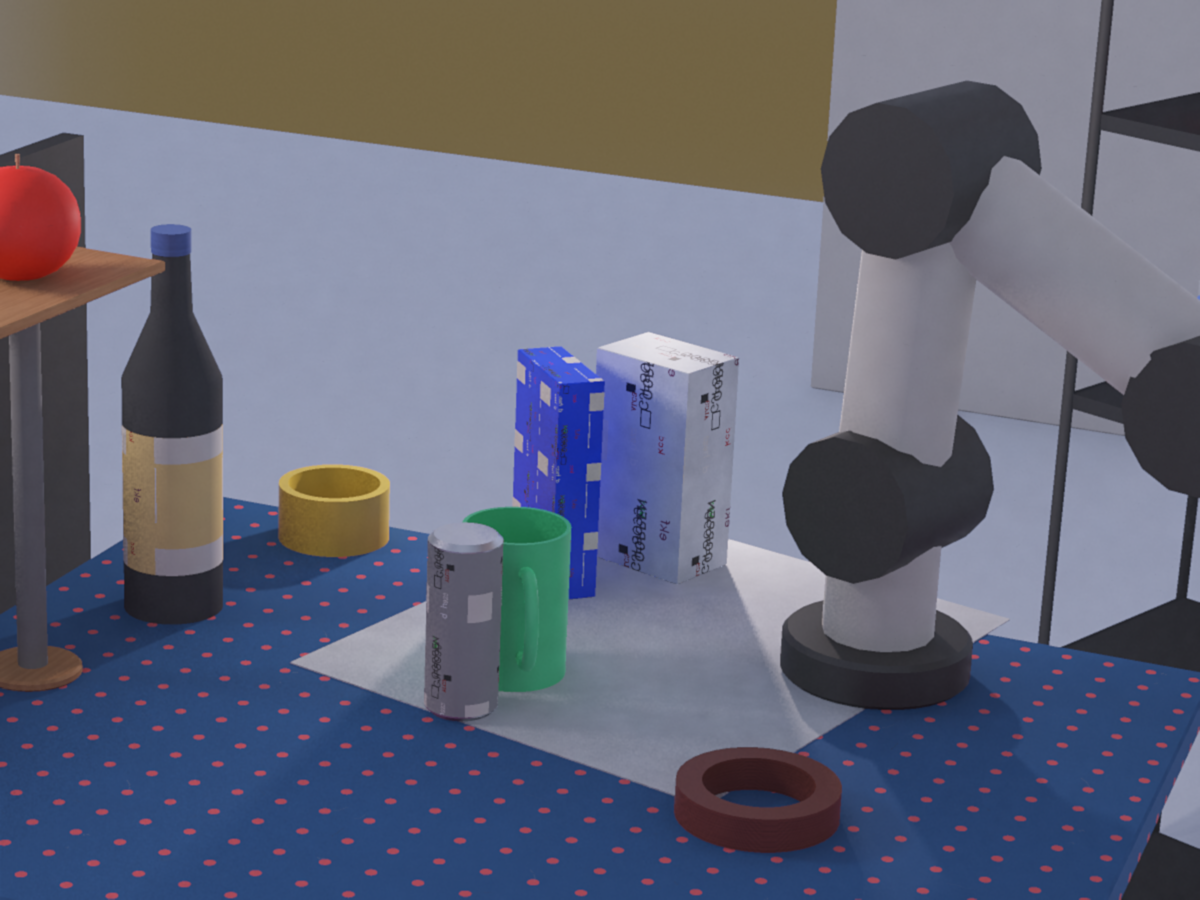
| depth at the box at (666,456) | 2.25 metres. |
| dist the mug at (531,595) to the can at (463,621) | 0.06 metres. |
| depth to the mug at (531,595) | 2.01 metres. |
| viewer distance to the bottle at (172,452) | 2.11 metres. |
